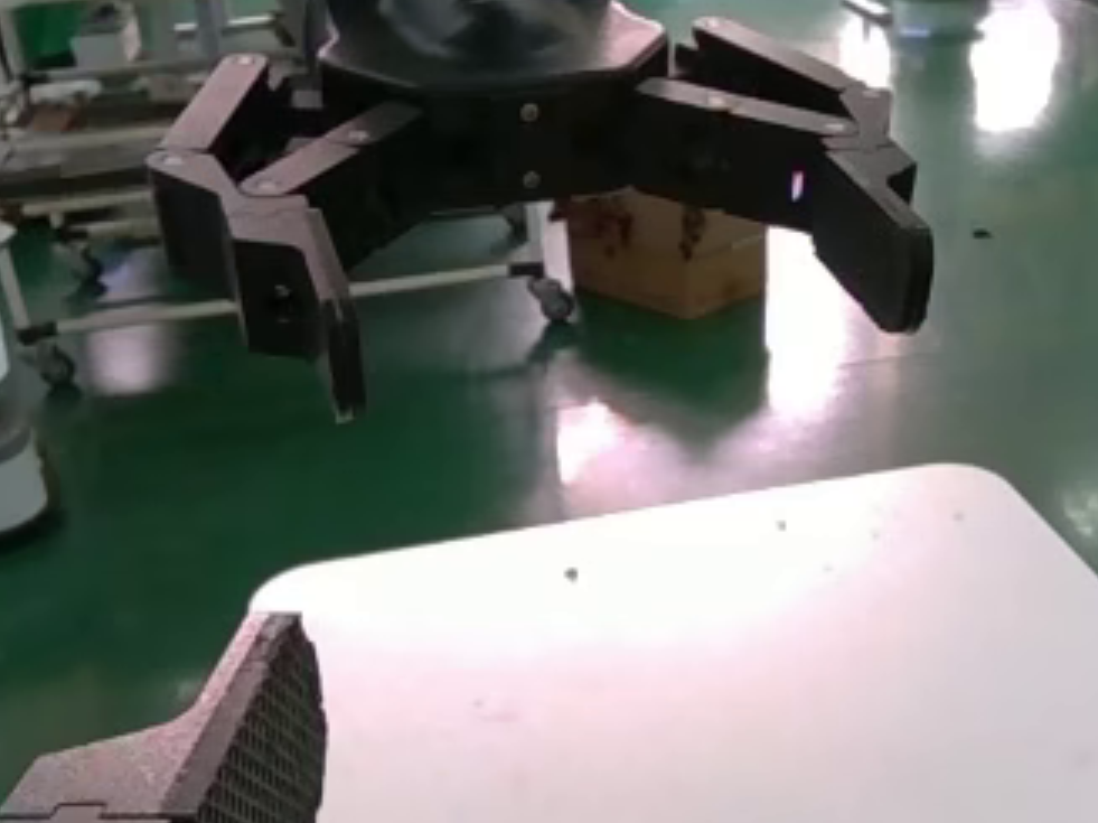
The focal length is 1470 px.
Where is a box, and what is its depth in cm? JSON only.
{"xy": [663, 256], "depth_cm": 311.6}
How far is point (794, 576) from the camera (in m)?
1.021
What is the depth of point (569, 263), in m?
3.353
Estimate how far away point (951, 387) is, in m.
2.877
